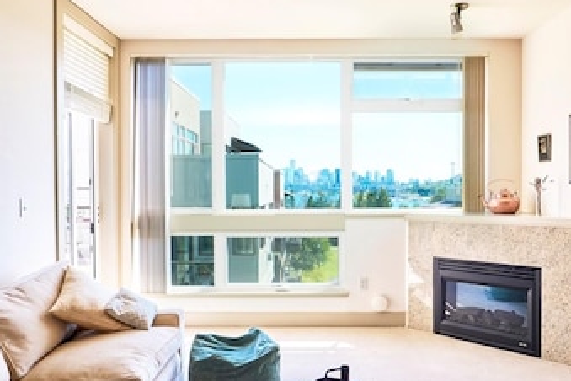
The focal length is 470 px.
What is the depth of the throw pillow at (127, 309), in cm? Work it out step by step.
Opposite edges: (106, 303), (153, 323)
Real size ~ 29.8 cm
Apparent size = sqrt((153 - 106)**2 + (323 - 303)**2) = 51 px
Distance from the camera = focal length * real size / apparent size = 470 * 29.8 / 51 = 274.6 cm
